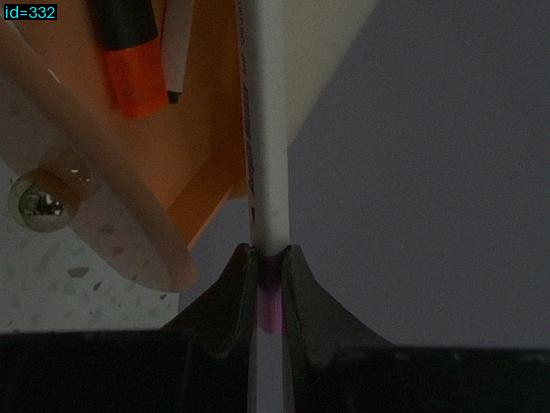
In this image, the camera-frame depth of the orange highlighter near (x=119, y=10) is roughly 178 mm.
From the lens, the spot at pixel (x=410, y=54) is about 436 mm away.
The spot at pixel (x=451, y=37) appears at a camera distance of 414 mm.
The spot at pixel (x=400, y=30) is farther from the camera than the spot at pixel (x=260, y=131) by 312 mm.
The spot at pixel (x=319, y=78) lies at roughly 228 mm from the camera.
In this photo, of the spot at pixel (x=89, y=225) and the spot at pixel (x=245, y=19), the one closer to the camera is the spot at pixel (x=245, y=19).
